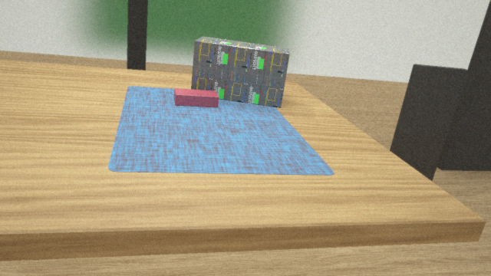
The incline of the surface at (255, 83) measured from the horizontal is 90°.
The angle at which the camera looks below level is 21°.
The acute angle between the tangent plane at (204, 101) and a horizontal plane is 90°.
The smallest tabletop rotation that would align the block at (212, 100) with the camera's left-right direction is 13°.
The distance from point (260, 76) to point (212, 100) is 10.5cm.
